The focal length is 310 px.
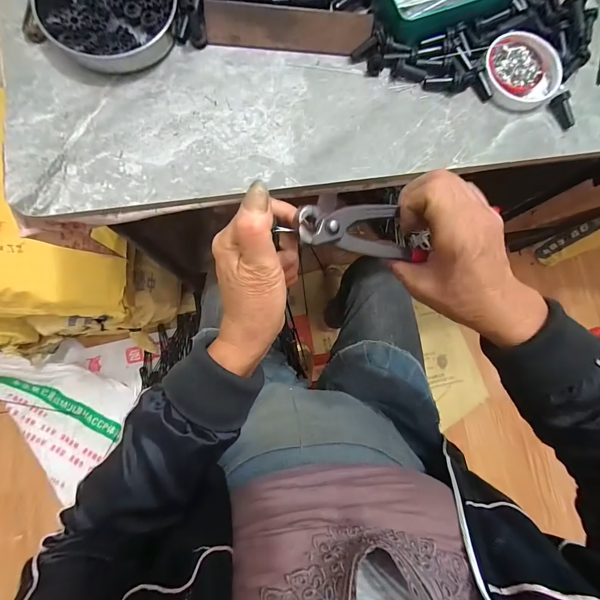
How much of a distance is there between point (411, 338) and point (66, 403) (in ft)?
3.544

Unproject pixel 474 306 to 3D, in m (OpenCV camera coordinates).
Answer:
(0.131, 0.005, 0.232)

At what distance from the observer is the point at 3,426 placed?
0.999 meters

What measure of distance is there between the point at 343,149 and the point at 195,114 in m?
0.165

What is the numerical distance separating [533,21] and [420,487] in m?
0.530

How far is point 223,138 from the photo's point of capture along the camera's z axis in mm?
336

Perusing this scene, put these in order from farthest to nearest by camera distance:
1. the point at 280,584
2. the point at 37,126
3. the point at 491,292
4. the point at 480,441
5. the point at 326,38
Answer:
1. the point at 480,441
2. the point at 326,38
3. the point at 37,126
4. the point at 491,292
5. the point at 280,584

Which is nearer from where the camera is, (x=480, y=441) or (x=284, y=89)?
(x=284, y=89)

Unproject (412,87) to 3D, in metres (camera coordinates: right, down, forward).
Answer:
(0.131, -0.248, 0.365)

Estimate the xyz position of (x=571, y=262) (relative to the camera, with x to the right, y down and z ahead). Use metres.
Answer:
(1.117, -0.154, 1.280)

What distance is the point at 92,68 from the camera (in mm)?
334

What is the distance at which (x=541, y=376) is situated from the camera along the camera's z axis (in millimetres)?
242

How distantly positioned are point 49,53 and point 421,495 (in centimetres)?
56.0

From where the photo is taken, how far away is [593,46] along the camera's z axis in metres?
0.397

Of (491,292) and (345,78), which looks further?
(345,78)

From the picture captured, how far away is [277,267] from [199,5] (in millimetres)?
329

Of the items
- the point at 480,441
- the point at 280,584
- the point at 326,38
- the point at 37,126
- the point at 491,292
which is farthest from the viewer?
the point at 480,441

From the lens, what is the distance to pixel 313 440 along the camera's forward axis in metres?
0.322

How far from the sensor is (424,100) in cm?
36.4

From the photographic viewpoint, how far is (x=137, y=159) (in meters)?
0.325

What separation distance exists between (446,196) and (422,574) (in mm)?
232

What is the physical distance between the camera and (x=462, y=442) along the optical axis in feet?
3.706

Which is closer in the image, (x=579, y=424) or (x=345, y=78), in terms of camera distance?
(x=579, y=424)
